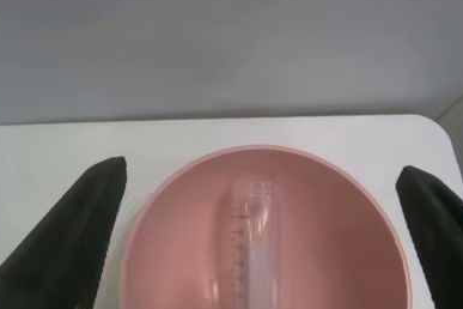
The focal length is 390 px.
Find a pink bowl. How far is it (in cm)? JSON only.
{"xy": [343, 296], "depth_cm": 23.8}
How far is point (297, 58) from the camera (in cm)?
24.9
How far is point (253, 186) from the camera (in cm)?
23.8
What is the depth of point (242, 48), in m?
0.235
